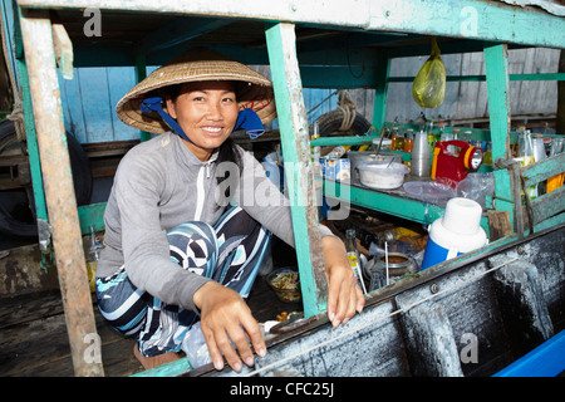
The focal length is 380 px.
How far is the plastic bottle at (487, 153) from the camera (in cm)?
325.4
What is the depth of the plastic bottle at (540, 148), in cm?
280.8
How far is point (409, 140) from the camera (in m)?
3.81
